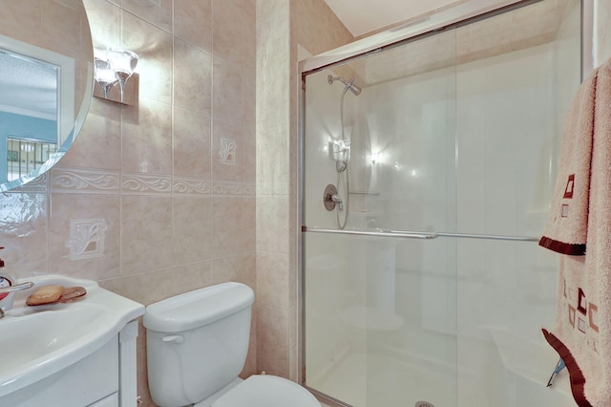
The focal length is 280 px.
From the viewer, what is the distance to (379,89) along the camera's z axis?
4.83ft

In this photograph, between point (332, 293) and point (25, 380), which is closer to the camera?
point (25, 380)

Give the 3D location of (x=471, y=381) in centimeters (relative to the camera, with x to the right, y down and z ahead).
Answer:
(97, 104, 162)

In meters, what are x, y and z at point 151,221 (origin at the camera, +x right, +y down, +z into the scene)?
(-0.59, 0.07, 1.06)

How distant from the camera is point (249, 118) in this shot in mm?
1486

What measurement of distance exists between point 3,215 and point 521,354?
227 centimetres

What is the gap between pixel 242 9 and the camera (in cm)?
144

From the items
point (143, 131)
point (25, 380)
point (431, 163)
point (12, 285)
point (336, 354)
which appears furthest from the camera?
point (336, 354)

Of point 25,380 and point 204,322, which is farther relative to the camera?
point 204,322

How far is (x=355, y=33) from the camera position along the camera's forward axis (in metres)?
2.15

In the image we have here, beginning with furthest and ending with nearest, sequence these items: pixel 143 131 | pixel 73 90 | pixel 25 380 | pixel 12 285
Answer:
pixel 143 131
pixel 73 90
pixel 12 285
pixel 25 380

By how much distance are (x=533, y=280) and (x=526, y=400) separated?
60 centimetres

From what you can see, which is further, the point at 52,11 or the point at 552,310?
the point at 552,310

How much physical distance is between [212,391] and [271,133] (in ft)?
3.94

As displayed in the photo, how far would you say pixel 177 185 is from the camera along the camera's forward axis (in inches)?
44.9

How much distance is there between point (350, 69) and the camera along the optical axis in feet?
4.91

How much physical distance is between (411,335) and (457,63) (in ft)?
5.42

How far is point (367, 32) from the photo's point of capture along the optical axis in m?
2.13

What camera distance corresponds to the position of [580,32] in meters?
1.01

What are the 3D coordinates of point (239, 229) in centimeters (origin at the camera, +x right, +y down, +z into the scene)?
(-34, 14, 143)

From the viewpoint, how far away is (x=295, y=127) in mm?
1495

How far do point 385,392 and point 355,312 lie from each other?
0.42 metres

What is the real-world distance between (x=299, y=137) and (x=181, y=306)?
989 mm
